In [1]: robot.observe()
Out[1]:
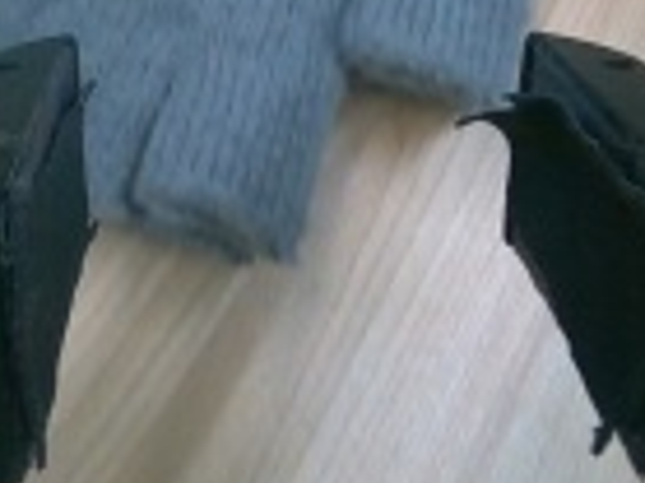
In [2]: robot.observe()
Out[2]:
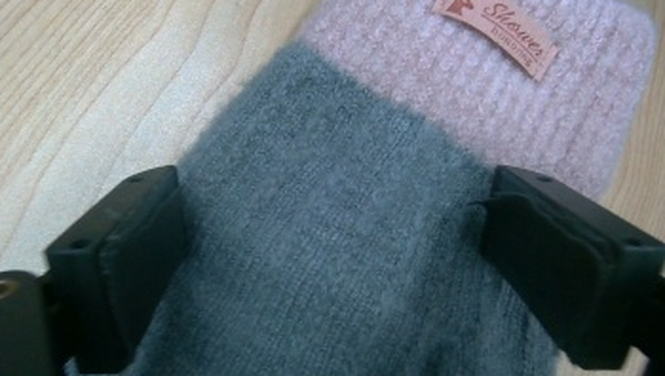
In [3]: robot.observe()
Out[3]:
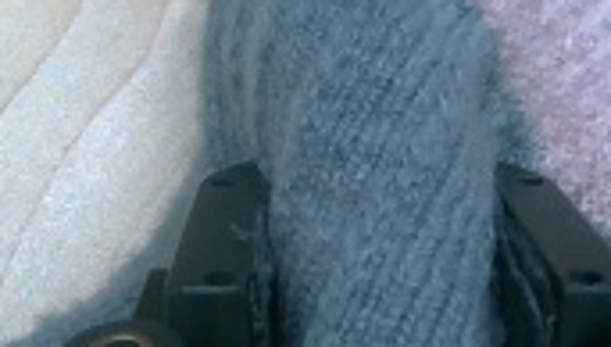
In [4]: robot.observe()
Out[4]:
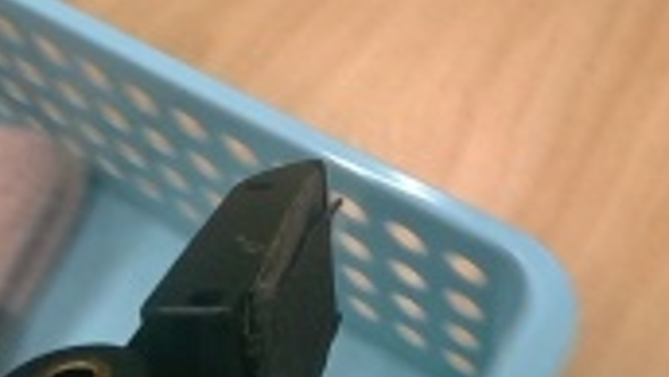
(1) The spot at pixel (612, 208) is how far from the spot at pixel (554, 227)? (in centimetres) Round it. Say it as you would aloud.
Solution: Two centimetres.
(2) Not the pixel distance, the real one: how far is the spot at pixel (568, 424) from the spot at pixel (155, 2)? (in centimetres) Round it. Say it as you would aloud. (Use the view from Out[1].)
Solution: Nine centimetres.
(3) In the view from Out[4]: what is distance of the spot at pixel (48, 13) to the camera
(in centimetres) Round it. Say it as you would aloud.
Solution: Twenty-one centimetres.
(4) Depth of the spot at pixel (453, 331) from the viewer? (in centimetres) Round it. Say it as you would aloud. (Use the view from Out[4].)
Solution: Twenty centimetres.
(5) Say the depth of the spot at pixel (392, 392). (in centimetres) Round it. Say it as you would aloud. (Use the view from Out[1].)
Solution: Sixteen centimetres.
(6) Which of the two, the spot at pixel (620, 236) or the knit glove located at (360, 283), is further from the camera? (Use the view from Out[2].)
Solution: The knit glove located at (360, 283).
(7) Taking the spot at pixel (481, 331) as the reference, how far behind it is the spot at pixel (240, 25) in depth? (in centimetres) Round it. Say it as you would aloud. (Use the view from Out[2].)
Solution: Four centimetres.
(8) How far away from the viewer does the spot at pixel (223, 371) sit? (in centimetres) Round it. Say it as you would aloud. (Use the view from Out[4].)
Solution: Eight centimetres.
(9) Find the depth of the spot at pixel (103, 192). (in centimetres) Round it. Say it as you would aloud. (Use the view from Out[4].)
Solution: Twenty-eight centimetres.
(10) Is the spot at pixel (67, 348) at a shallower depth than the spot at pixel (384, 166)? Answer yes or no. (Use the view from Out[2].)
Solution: Yes.
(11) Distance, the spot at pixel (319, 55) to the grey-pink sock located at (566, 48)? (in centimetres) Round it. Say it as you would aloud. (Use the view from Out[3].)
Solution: Four centimetres.
